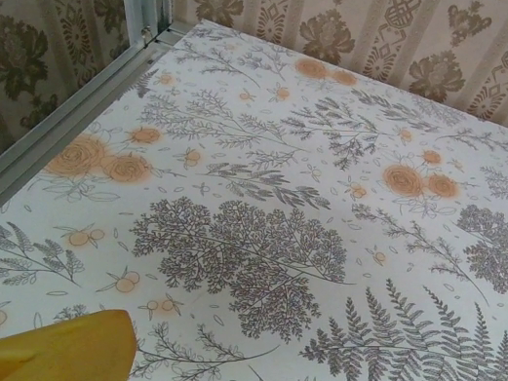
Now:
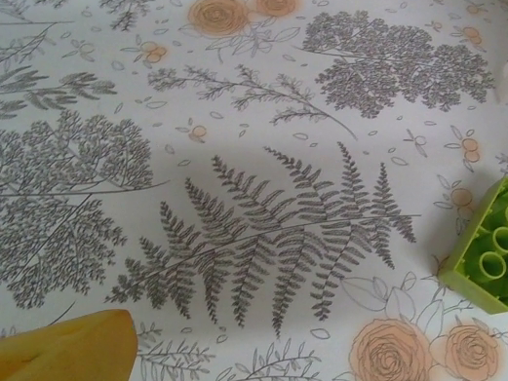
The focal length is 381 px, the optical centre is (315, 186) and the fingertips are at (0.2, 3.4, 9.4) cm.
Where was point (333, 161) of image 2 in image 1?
[470, 315]
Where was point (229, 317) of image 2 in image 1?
out of view
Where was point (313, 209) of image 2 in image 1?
[452, 345]
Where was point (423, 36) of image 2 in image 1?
out of view
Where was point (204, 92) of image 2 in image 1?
[387, 230]
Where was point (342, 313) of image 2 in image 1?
out of view
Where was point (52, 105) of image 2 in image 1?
[288, 202]
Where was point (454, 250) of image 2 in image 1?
out of view
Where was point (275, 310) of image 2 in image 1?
out of view
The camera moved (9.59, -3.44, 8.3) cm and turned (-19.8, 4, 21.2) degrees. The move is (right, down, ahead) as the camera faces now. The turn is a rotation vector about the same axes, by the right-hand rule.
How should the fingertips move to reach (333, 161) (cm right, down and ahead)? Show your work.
Match in image 1: (470, 315)
Lens distortion: small
Without the rotation = (470, 315) rotated by (19.8, -4, -21.2) degrees = (447, 124)
Disparity in x = 447 - 333 = 114 px
Pixels from centre = 447 - 315 = 132 px
Depth = (focal length * move right - pixels from centre * move ahead) / disparity = (381 * 9.59 - 132 * 8.3) / 114 = (3653.79 - 1095.6) / 114 = 2558.19 / 114 = 22.4 cm
Right of the camera = (x - centre x) * depth / focal length = (333 - 315) * 22.4 / 381 = 1.1 cm
Down from the camera = (y - centre y) * depth / focal length = (161 - 186) * 22.4 / 381 = -1.5 cm
Offset = (right, down, depth) - fingertips = (1.1, -1.5, 22.4) - (0.2, 3.4, 9.4) = (0.9, -4.9, 13.0) cm
Would closing now pinch that exact spot? no
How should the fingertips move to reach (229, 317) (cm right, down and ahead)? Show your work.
Match in image 1: out of view, so can't triangulate
Depth: about 18.2 cm
Right of the camera = (x - centre x) * depth / focal length = (229 - 315) * 18.2 / 381 = -4.1 cm
Down from the camera = (y - centre y) * depth / focal length = (317 - 186) * 18.2 / 381 = 6.3 cm
Offset = (right, down, depth) - fingertips = (-4.1, 6.3, 18.2) - (0.2, 3.4, 9.4) = (-4.3, 2.9, 8.8) cm
Would closing now pinch that exact spot? no
